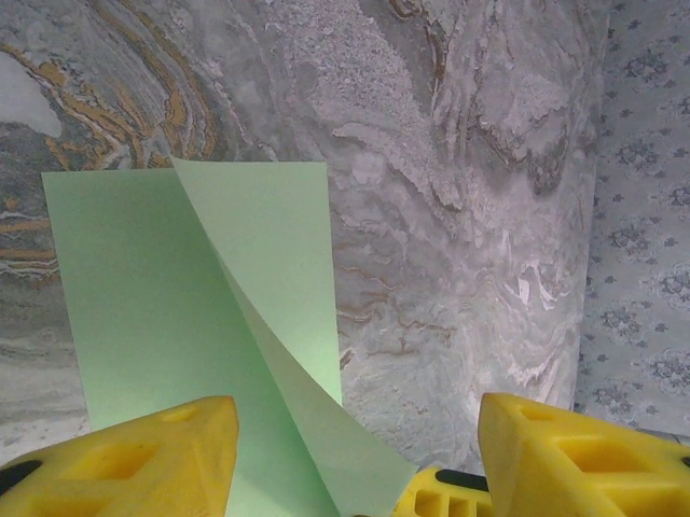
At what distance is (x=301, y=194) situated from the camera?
0.164m

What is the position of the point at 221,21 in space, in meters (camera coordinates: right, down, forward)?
(-0.041, -0.076, 0.134)

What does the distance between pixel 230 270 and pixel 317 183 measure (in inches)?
2.06

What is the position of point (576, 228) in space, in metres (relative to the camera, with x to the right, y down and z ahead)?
(0.256, -0.034, 0.476)

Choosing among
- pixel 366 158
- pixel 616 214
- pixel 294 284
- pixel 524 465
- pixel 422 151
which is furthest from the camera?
pixel 616 214

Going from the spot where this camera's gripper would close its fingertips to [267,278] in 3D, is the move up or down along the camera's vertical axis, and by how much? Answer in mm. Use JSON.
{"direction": "up", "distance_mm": 28}

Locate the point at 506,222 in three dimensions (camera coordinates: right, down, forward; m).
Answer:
(0.119, -0.028, 0.323)

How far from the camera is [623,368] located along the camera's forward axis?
23.12 inches

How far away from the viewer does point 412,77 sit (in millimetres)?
214

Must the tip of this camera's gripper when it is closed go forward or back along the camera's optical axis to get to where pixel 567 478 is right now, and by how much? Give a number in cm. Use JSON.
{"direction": "back", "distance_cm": 3.4}

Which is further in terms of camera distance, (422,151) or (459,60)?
(459,60)

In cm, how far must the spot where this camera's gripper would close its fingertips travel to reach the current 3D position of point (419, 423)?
17.9

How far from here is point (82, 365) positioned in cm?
11.3

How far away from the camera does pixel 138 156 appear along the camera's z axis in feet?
0.391

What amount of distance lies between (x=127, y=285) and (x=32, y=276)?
22 mm

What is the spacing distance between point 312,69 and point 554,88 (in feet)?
0.998

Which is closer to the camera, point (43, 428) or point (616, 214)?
point (43, 428)

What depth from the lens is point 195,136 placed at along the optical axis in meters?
0.131

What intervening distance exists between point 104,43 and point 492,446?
0.136 metres

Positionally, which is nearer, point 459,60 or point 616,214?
point 459,60

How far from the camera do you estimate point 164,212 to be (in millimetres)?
124

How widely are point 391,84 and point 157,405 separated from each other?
0.549 ft

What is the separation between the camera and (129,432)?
2.88 inches

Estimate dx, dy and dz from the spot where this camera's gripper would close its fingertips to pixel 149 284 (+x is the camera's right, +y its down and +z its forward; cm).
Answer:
(-6.0, -2.8, 3.0)

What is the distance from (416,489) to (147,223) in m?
0.146

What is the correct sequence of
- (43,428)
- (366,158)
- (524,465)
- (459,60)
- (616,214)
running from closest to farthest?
(524,465) → (43,428) → (366,158) → (459,60) → (616,214)

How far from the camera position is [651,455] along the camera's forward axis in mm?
64
